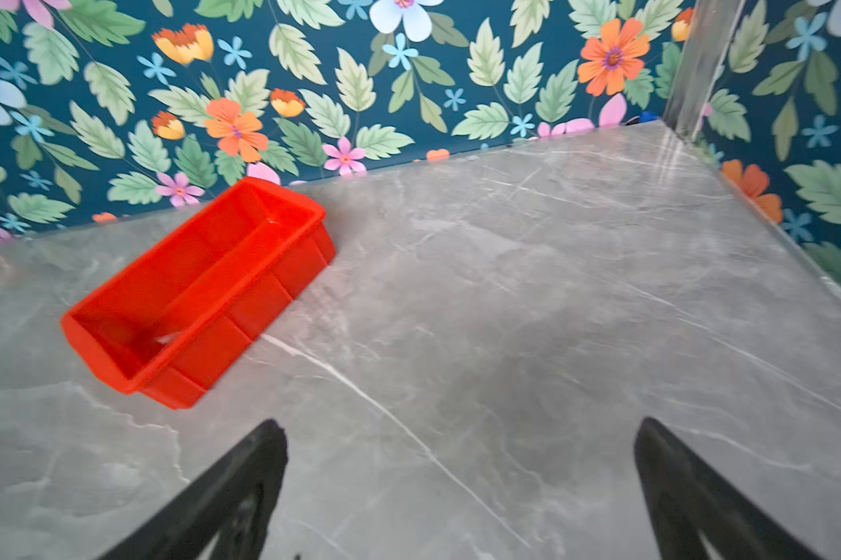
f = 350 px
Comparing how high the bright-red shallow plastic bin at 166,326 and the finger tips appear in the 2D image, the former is higher.
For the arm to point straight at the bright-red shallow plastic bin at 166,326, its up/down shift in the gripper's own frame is 139 mm down.
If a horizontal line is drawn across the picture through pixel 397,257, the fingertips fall below it.
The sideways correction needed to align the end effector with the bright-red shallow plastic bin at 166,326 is 275 mm left.
